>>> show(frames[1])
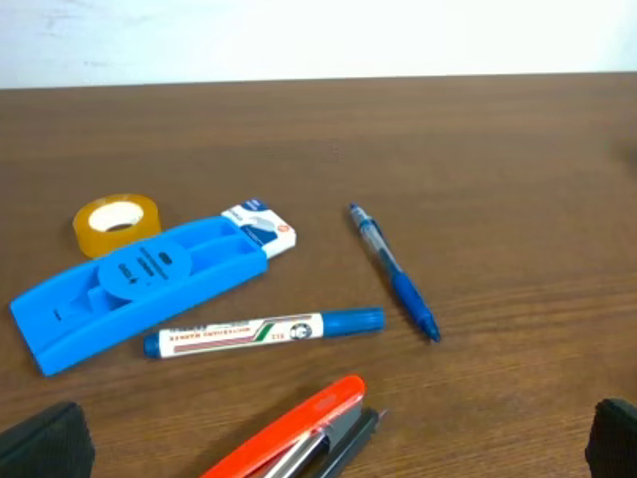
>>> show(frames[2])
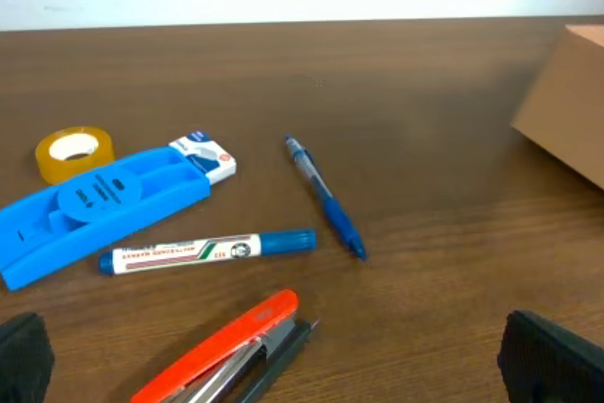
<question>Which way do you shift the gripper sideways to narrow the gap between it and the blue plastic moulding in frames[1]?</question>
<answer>left</answer>
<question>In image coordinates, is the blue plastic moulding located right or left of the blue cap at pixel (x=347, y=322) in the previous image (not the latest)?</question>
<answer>left</answer>
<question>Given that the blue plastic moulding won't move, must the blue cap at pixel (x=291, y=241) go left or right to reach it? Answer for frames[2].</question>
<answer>left</answer>
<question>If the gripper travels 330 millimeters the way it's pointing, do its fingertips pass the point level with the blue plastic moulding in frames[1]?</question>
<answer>yes</answer>
